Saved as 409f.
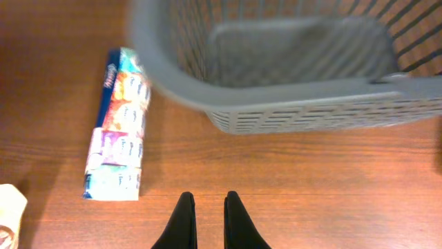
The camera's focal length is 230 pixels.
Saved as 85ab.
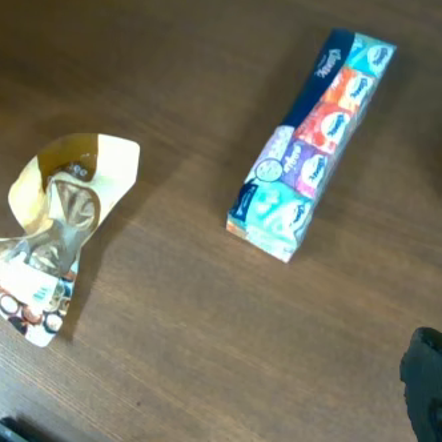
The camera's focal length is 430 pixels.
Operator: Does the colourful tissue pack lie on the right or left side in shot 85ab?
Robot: right
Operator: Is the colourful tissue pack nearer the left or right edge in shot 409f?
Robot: left
